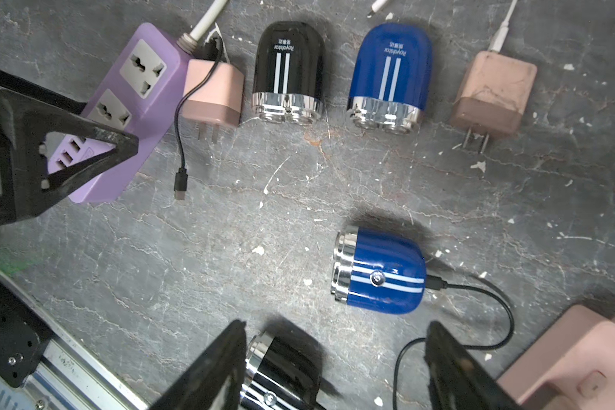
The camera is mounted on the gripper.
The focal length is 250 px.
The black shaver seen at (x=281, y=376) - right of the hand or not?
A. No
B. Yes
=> A.
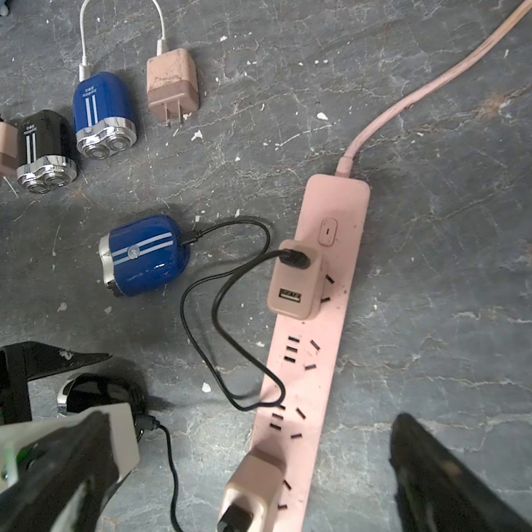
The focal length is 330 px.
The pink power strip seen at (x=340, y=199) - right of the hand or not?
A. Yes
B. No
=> A.
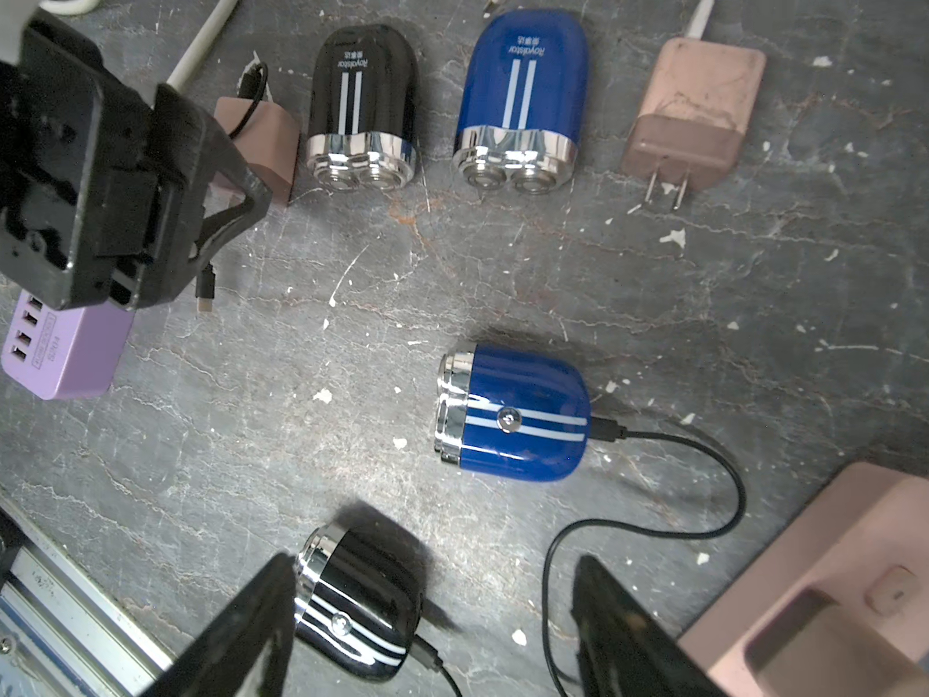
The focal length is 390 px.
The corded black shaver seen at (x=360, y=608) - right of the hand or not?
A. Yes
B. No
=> B.
